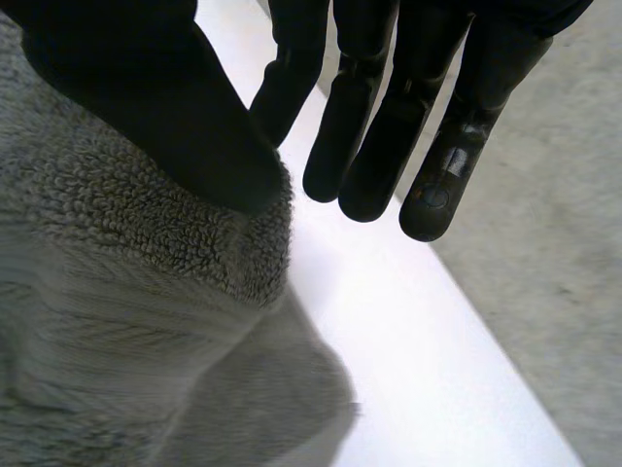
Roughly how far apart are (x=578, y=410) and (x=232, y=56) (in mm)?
618

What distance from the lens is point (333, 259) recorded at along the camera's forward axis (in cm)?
36.2

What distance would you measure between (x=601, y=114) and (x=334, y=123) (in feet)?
1.480

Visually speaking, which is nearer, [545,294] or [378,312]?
[378,312]

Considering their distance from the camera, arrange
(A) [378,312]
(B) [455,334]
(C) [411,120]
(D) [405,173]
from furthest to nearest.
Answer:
(D) [405,173] > (B) [455,334] > (A) [378,312] > (C) [411,120]

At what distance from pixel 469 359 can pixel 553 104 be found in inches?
12.59

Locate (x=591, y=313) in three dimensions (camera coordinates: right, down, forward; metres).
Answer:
(0.351, 0.103, 0.468)

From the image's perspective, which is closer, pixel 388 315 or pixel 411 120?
pixel 411 120

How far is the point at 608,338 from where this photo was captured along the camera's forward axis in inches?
18.25

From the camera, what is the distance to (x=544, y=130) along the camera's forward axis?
46.4 cm

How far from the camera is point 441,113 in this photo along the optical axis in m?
0.518

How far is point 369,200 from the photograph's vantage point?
5.08 inches

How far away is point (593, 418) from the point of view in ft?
1.587

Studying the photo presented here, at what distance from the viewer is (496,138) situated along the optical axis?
49.2 centimetres

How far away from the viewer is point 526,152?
1.567 ft

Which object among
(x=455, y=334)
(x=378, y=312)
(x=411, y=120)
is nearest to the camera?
(x=411, y=120)

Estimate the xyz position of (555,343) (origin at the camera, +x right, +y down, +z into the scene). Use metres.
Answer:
(0.322, 0.148, 0.493)

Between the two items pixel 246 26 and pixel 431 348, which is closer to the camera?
pixel 431 348

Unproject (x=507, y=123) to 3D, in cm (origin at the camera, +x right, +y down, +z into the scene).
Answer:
(25.4, -13.6, 48.2)

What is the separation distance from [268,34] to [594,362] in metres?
0.632

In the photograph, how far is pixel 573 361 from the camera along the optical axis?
485mm

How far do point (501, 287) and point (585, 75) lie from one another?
27.3 cm

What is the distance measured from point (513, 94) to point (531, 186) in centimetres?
11.7
